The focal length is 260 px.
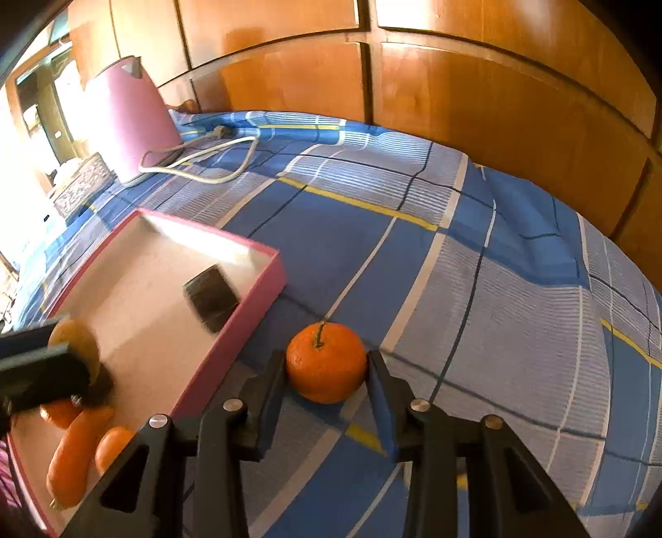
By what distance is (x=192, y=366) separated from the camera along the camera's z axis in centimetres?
13.3

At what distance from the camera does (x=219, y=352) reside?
0.119 meters

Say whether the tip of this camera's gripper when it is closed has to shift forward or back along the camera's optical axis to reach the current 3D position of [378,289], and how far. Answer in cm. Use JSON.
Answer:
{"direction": "forward", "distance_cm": 3.1}

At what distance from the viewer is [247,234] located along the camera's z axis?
0.661 ft

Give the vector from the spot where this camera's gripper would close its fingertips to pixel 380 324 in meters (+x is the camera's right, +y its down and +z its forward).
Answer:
(0.031, -0.015, 0.017)

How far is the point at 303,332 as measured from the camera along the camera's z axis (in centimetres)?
11.3

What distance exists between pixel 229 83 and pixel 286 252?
1.274 feet

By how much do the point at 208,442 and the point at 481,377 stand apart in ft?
0.450

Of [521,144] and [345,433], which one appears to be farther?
[521,144]

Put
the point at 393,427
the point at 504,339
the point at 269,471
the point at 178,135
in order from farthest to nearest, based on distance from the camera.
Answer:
1. the point at 178,135
2. the point at 504,339
3. the point at 269,471
4. the point at 393,427

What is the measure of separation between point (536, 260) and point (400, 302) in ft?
0.431

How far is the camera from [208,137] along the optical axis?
0.378 metres

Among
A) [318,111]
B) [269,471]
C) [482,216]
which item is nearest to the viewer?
[269,471]

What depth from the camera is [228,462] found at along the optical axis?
0.053 m

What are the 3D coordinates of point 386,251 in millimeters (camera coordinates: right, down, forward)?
(44, -26, 178)

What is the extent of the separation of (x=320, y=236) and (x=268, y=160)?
0.488 feet

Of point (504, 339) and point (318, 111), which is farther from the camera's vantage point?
point (318, 111)

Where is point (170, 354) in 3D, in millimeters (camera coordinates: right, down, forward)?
(-99, 42, 138)

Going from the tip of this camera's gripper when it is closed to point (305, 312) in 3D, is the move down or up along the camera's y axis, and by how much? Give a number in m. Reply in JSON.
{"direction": "up", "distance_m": 0.022}

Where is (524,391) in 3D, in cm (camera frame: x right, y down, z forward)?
(11.8, 6.1, 10.7)

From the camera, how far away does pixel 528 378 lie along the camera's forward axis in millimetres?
111

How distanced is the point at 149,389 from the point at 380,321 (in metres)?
0.153

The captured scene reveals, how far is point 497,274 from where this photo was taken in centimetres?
15.6

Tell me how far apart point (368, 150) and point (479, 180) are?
131 mm

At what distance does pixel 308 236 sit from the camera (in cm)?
19.4

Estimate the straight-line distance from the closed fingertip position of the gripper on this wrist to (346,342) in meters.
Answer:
0.026

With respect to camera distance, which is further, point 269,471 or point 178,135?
point 178,135
